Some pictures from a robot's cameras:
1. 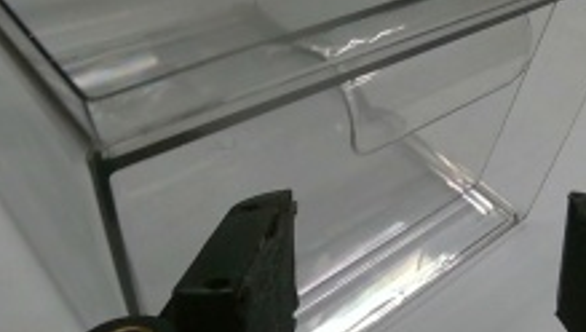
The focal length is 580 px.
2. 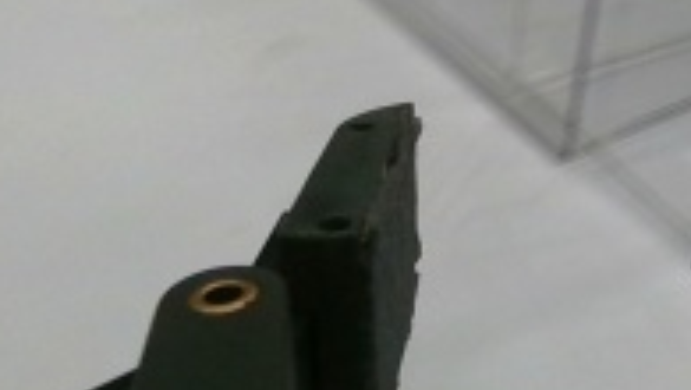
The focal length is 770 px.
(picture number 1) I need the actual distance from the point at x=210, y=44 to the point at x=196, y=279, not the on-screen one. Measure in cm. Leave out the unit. 24.5
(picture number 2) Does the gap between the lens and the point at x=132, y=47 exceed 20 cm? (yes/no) yes
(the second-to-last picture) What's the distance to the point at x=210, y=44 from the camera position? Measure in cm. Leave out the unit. 30.6
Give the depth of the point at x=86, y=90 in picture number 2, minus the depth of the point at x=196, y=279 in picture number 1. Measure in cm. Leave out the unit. 19.1
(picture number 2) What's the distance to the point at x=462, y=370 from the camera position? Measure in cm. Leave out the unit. 18.1
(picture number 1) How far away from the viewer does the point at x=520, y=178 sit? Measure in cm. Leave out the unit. 21.8
